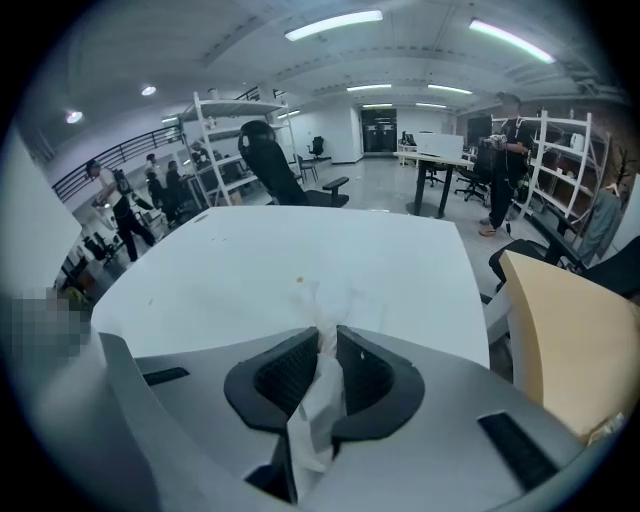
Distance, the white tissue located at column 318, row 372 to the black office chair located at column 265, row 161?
~94.4 centimeters.
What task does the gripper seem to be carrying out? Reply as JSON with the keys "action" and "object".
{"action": "gripping", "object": "crumpled white tissue"}
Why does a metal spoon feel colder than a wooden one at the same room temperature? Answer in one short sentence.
Metal conducts heat away from your hand faster than wood does.
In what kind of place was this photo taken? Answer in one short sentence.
It was taken in a large indoor workspace with desks, office chairs and shelving.
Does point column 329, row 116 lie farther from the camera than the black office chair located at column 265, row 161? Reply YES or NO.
YES.
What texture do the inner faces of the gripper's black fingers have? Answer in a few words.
A ridged, grid-like texture
